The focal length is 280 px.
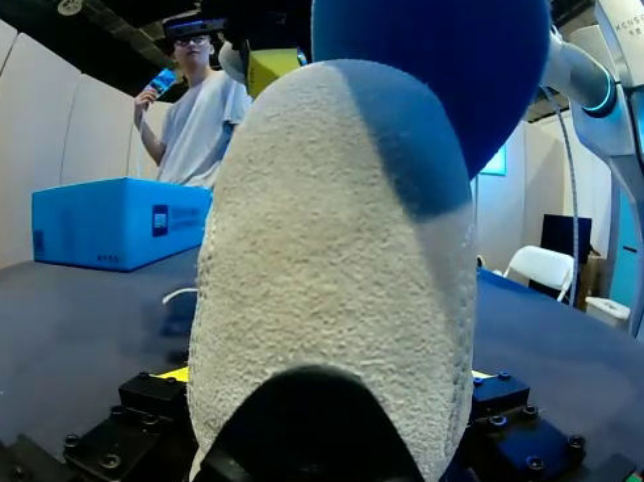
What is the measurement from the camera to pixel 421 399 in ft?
0.142

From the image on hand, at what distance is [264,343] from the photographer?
46mm

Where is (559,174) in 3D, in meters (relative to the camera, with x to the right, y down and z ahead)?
(2.412, -0.731, 2.007)

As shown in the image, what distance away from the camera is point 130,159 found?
199.7 cm

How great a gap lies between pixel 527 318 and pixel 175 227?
0.594 meters

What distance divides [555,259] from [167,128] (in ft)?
5.627

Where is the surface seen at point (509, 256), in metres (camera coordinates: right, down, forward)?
(1.668, 0.119, 2.071)

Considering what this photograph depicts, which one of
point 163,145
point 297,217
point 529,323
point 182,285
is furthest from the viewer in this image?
point 163,145

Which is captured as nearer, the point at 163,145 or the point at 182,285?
the point at 182,285

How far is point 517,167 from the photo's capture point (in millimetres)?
1984

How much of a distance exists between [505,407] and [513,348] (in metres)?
0.170

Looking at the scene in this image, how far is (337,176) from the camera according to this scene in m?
0.048

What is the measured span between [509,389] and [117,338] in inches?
9.39

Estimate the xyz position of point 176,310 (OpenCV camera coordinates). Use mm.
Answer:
(-139, 65, 234)

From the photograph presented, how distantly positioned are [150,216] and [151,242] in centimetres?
4.5

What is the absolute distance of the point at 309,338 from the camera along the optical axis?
0.143 feet

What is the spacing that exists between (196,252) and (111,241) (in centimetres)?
21.1

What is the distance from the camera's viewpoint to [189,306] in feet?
0.815

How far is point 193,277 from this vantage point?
13.83 inches

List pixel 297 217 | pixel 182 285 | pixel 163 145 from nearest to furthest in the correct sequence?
pixel 297 217 → pixel 182 285 → pixel 163 145

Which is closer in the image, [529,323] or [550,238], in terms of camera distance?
[529,323]

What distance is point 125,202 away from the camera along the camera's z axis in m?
0.330
